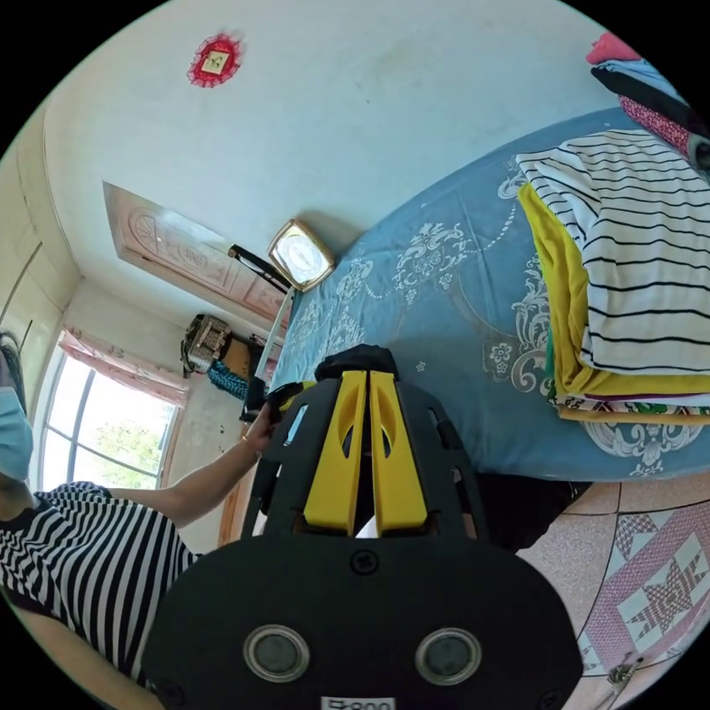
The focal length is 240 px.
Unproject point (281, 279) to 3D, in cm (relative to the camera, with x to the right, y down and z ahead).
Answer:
(-57.4, -59.8, 177.5)

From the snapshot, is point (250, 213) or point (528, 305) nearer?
point (528, 305)

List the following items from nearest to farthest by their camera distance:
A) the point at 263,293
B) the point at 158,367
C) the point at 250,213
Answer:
1. the point at 250,213
2. the point at 263,293
3. the point at 158,367

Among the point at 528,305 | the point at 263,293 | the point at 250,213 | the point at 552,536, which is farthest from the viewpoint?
the point at 263,293

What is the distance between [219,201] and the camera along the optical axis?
1.20m

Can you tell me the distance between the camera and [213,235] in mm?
1594

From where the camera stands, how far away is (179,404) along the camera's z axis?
2871 mm

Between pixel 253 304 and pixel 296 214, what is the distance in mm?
1482

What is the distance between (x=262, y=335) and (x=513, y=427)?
9.813ft

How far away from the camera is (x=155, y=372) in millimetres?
2739

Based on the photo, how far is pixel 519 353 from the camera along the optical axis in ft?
1.16

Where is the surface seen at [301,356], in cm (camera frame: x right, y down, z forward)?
(-27.4, 0.3, 119.0)

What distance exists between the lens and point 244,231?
4.647 ft

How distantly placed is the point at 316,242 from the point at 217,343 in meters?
2.00

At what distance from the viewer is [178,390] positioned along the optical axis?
2.91 m

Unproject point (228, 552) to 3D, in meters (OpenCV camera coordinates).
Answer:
(-0.032, 0.046, 0.040)

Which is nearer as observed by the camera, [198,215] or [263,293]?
[198,215]

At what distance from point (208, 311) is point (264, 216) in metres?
1.81

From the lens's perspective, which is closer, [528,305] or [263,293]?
[528,305]

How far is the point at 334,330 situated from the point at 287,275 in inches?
32.01

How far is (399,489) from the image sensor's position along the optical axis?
0.201 ft

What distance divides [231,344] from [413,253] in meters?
2.75

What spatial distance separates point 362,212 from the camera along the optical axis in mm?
1147
